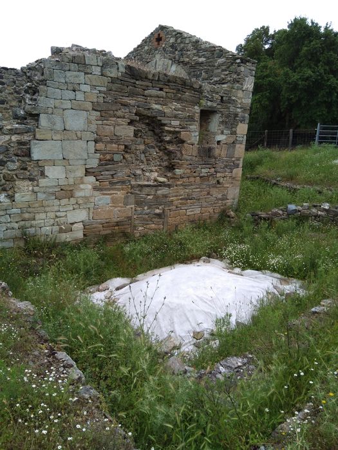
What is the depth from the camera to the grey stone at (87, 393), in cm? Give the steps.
Opposite edges: (80, 386), (97, 398)
Physical size parallel to the image plane ≈ 16.2 cm
Apparent size = √((97 − 80)² + (398 − 386)²) = 21 px
Focal length ≈ 350 px
Distance = focal length × physical size / apparent size = 350 × 16.2 / 21 = 270.0 cm
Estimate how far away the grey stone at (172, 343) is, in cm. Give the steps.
Opposite edges: (160, 344), (180, 344)
Physical size parallel to the image plane ≈ 23.1 cm
Apparent size = 180 − 160 = 20 px
Distance = focal length × physical size / apparent size = 350 × 23.1 / 20 = 404.3 cm
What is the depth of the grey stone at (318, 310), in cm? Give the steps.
Opposite edges: (310, 311), (326, 308)
Physical size parallel to the image plane ≈ 19.5 cm
Apparent size = √((326 − 310)² + (311 − 308)²) = 16 px
Distance = focal length × physical size / apparent size = 350 × 19.5 / 16 = 426.6 cm
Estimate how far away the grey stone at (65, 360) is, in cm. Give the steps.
Opposite edges: (56, 352), (76, 366)
Physical size parallel to the image plane ≈ 21.8 cm
Apparent size = √((76 − 56)² + (366 − 352)²) = 24 px
Distance = focal length × physical size / apparent size = 350 × 21.8 / 24 = 317.9 cm
